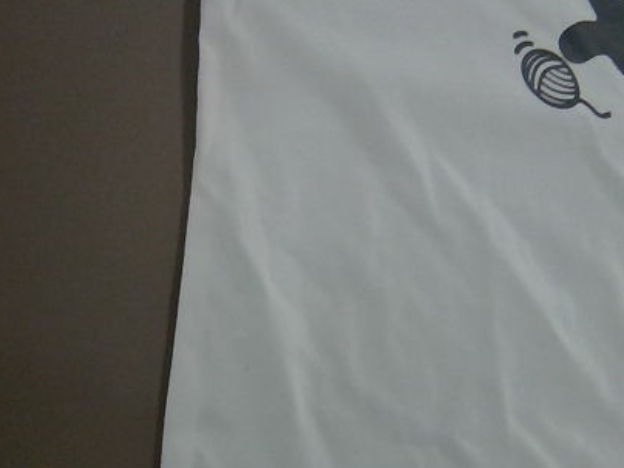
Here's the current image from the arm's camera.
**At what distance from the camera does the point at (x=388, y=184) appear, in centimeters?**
27.5 centimeters.

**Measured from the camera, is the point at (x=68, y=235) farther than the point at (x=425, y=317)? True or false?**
False.

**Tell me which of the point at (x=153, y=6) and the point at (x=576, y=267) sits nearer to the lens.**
The point at (x=153, y=6).

